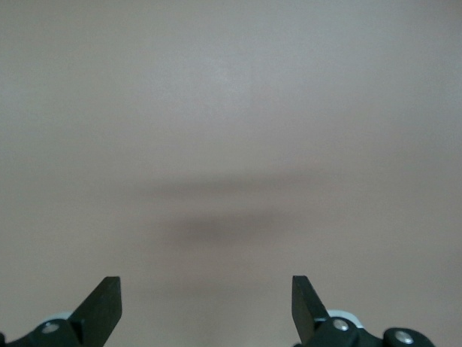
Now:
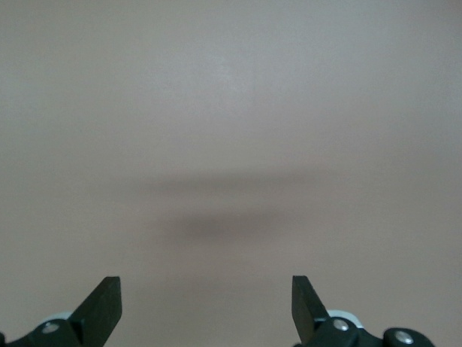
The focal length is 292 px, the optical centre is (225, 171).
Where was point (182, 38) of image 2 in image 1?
[180, 40]
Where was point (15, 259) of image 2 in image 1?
[16, 262]
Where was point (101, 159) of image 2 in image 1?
[100, 162]
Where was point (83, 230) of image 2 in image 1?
[84, 233]
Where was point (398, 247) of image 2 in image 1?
[398, 246]
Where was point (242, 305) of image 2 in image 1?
[243, 305]
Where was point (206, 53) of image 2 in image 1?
[204, 56]
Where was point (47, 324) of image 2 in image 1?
on the gripper
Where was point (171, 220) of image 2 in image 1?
[171, 222]
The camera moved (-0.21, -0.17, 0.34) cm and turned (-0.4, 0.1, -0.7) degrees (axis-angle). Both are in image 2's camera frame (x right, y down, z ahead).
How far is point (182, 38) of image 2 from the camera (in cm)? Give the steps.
Match in image 1: (180, 40)
Lens distortion: small
Corrected for the turn = (180, 40) rotated by (0.4, -0.1, 0.7) degrees = (181, 37)
Parallax in x = 181 - 182 = -1 px, too small to triangulate
Depth by eye ≈ 49.7 cm
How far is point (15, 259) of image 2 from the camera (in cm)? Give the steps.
Match in image 1: (16, 262)
Lens distortion: small
Corrected for the turn = (16, 262) rotated by (0.4, -0.1, 0.7) degrees = (15, 257)
Parallax in y = 257 - 259 = -2 px, too small to triangulate
Depth by eye ≈ 57.4 cm
